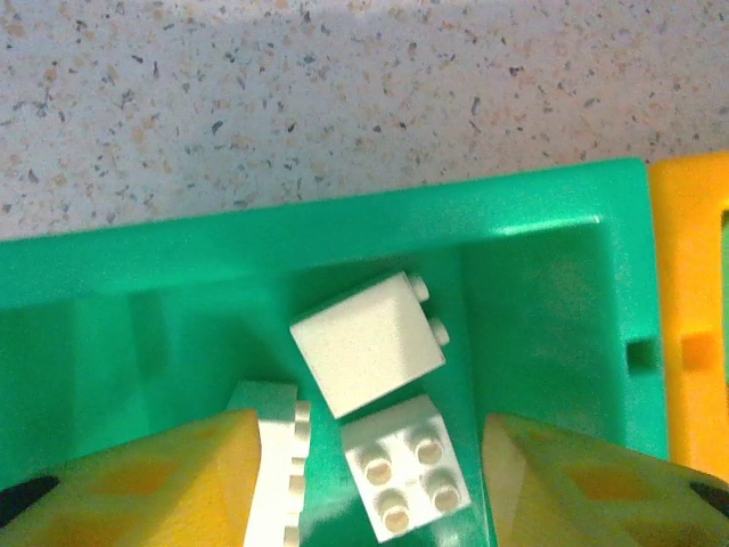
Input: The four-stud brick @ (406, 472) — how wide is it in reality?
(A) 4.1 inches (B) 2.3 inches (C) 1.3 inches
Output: (C)
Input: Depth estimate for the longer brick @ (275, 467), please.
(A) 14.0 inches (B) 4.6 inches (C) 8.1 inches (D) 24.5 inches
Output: (B)
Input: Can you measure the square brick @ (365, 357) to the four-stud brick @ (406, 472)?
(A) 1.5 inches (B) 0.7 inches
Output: (A)
